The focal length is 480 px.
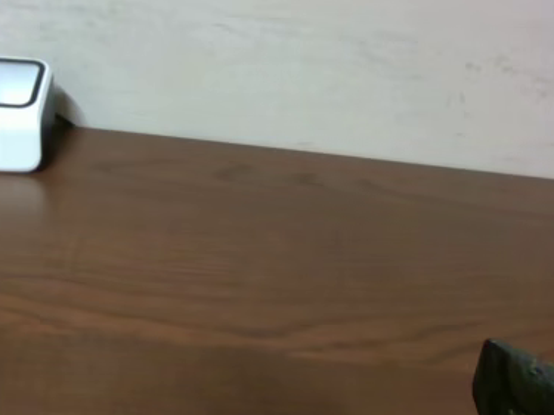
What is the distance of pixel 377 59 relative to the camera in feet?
1.869

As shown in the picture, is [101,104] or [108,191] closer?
[108,191]

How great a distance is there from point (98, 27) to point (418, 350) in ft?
1.535

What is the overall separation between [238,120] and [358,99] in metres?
0.147

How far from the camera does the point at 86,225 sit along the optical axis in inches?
16.02

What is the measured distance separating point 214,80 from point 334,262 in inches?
10.88

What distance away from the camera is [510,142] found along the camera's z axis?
0.633 metres

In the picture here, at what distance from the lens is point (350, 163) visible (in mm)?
609

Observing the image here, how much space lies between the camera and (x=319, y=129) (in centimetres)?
60.8

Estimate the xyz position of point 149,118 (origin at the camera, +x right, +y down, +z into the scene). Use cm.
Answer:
(-15.9, -11.1, 58.7)

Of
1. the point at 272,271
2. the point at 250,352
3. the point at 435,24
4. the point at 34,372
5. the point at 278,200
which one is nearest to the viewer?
the point at 34,372

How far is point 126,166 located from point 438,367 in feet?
1.176

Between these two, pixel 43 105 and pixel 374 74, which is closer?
pixel 43 105

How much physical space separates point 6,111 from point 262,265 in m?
0.289

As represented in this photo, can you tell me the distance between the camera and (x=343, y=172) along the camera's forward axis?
0.584 metres

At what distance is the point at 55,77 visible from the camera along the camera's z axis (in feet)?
1.816

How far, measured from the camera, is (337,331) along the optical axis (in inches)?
13.71

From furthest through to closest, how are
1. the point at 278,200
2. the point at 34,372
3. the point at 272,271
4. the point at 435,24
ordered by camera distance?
1. the point at 435,24
2. the point at 278,200
3. the point at 272,271
4. the point at 34,372

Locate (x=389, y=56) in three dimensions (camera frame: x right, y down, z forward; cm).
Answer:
(12.7, -17.3, 56.9)

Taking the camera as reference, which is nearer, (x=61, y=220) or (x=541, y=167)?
(x=61, y=220)

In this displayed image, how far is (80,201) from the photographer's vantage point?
438 millimetres

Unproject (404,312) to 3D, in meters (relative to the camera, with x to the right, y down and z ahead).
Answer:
(0.096, 0.081, 0.379)

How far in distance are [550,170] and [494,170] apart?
0.237ft
